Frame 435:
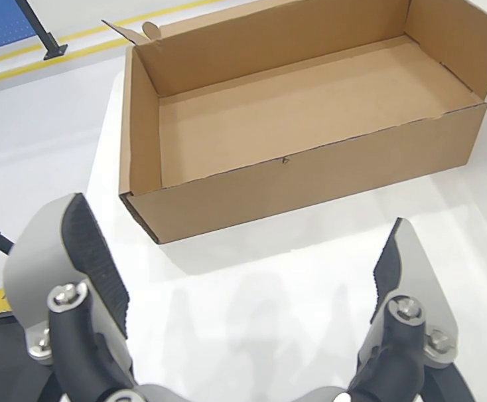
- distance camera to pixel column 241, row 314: 0.217 meters
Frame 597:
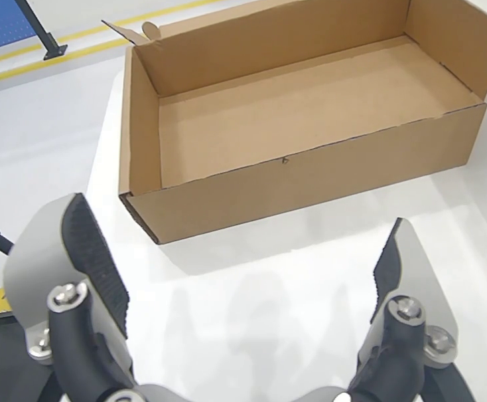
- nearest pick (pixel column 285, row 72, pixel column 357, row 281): pixel column 357, row 281
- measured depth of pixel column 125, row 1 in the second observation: 1.569 meters
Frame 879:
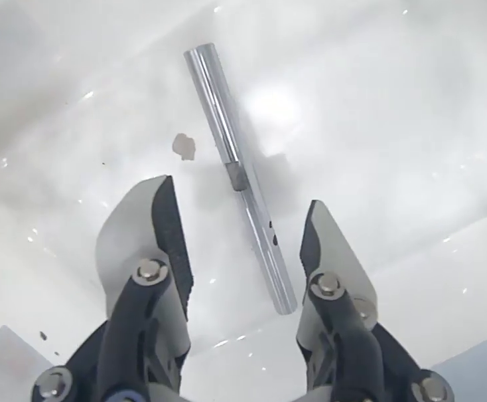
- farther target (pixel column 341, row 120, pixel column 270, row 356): pixel column 270, row 356
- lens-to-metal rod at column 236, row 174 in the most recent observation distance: 0.162 meters
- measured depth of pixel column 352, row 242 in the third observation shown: 0.192 meters
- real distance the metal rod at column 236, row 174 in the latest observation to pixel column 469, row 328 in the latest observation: 0.198 meters
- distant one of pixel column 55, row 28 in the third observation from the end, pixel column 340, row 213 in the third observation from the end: pixel column 55, row 28 in the third observation from the end
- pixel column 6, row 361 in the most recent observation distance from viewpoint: 0.127 meters
